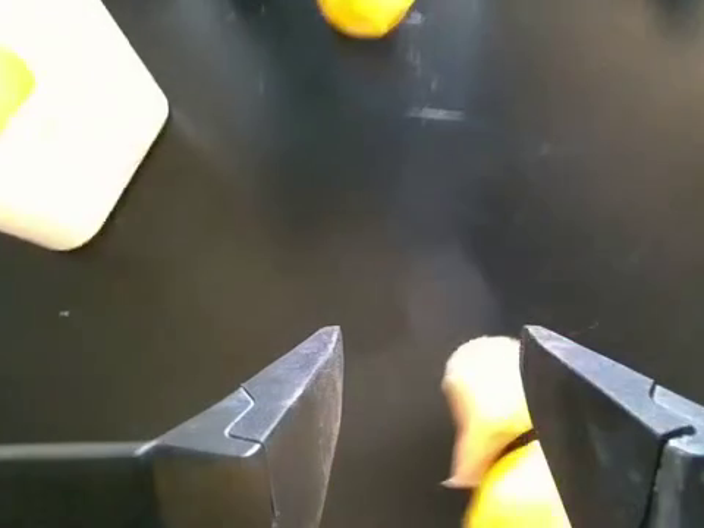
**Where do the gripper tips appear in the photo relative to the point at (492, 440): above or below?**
The gripper tips appear above the point at (492, 440) in the photo.

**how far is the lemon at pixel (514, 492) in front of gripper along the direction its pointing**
The axial distance from the jaws to the lemon at pixel (514, 492) is 4.1 cm.

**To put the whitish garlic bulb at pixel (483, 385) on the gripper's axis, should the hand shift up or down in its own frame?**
For pointing at the whitish garlic bulb at pixel (483, 385), the required vertical shift in the tool frame is down.

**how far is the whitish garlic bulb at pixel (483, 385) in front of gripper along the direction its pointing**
The axial distance from the jaws to the whitish garlic bulb at pixel (483, 385) is 7.1 cm.

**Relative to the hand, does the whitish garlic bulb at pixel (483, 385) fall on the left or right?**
Compared with the jaws, the whitish garlic bulb at pixel (483, 385) is off to the right.

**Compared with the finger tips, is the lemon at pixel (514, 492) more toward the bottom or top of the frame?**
The lemon at pixel (514, 492) is nearer the bottom of the frame than the finger tips.

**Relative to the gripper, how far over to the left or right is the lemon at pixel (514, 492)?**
The off-center distance of the lemon at pixel (514, 492) from the gripper centerline is 3.4 cm to the right.

